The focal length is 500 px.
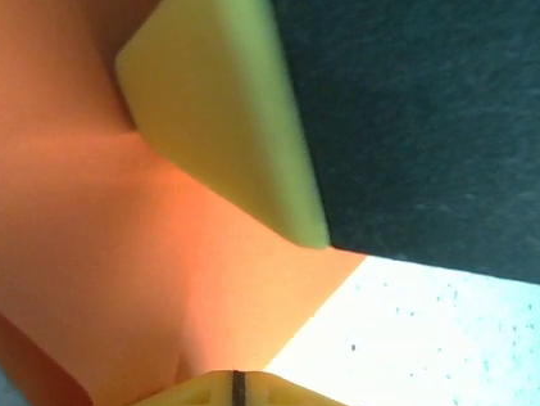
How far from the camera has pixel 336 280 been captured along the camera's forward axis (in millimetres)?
126

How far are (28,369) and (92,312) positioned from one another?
0.50 inches

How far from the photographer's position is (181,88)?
62 mm

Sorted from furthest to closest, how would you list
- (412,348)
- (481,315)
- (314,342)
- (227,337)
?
(481,315) > (412,348) > (314,342) > (227,337)

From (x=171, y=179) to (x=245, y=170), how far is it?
0.033 metres

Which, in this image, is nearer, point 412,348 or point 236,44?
point 236,44

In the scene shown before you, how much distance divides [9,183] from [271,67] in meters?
0.043

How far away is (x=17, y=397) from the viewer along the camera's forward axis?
71 mm

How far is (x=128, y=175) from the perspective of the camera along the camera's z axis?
0.083 metres

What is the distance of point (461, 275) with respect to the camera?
0.581 ft

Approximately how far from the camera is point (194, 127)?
0.211 ft

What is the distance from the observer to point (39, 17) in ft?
0.231

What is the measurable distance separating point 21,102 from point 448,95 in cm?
5.7

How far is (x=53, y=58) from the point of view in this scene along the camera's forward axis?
0.237 feet

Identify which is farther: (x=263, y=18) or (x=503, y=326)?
(x=503, y=326)

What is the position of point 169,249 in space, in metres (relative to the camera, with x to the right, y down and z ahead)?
(-0.018, 0.009, 0.090)

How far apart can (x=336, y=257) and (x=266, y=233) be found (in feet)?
0.086

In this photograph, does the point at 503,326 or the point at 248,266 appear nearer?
the point at 248,266

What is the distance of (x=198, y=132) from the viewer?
0.064 m

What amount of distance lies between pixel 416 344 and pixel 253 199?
11.7 centimetres

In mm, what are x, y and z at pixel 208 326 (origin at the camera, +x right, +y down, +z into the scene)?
(-12, 24, 98)

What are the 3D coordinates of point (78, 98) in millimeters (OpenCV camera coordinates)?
(-30, -16, 76)

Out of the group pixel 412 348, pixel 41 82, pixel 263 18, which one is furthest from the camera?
pixel 412 348
